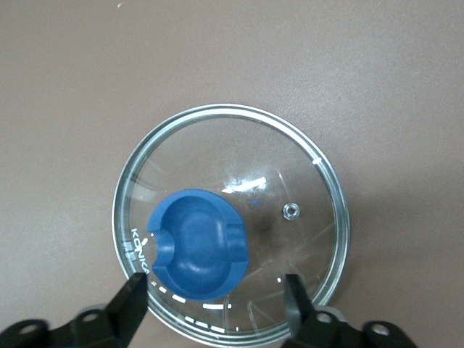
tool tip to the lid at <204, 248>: 3 cm
